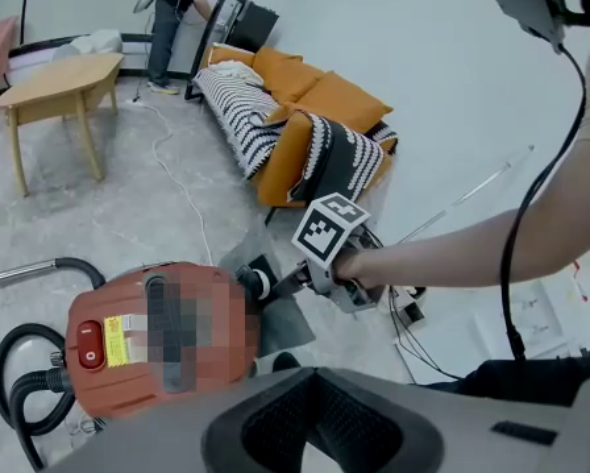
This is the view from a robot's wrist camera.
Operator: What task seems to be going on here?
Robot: Someone seems to be using a hand-held gripper to handle something beside a vacuum cleaner.
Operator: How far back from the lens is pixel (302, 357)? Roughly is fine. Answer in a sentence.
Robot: I'd say 66 cm.
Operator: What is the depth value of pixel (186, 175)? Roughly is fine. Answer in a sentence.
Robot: The camera is 102 cm from pixel (186, 175).
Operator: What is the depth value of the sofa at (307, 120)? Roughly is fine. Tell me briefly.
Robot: Approximately 65 cm.
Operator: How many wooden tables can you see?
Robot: One
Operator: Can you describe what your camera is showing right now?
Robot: A room with a grey floor has furniture with cushions and patterned throws, a wooden table, a reddish machine with black hoses, and an arm reaching in with a gripper that carries a black-and-white marker cube.
